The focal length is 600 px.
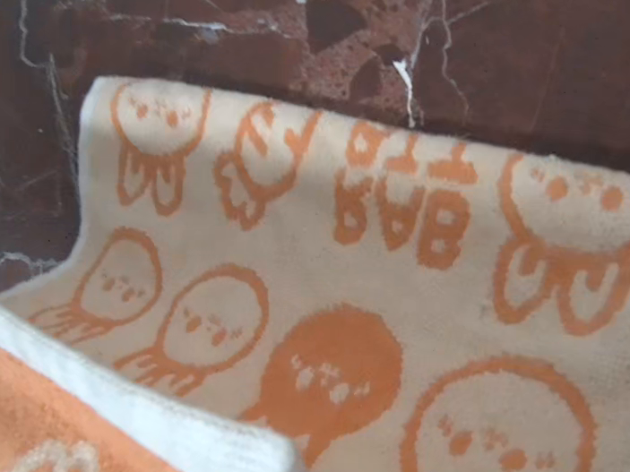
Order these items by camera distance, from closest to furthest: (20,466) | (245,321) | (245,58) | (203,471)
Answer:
(203,471) < (20,466) < (245,321) < (245,58)

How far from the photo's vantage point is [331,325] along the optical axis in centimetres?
20.9

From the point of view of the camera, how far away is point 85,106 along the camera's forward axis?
0.299 m

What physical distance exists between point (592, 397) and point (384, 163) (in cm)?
9.7

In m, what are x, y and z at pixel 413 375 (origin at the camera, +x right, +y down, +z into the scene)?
(0.031, 0.042, 0.188)

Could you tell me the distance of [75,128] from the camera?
32.5cm

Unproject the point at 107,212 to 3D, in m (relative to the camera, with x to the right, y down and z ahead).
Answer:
(-0.096, -0.009, 0.288)

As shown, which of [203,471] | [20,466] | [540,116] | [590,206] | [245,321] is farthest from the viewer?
[245,321]

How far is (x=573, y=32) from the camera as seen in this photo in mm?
201

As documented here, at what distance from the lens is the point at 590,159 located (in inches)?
7.46

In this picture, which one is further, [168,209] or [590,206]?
[168,209]

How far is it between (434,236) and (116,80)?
0.178m

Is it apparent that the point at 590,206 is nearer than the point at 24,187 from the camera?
Yes

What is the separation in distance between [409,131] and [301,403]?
0.097 meters

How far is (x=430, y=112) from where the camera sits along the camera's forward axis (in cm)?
22.2

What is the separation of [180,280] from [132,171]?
0.060 m

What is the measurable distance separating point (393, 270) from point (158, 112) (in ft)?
0.439

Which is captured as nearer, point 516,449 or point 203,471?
point 203,471

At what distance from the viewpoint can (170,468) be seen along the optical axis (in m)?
0.125

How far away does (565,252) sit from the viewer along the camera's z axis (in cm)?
17.5

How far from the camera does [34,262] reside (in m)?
0.319

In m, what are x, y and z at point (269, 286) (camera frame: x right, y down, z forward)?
(-0.017, 0.018, 0.228)

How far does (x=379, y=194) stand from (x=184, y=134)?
99 millimetres
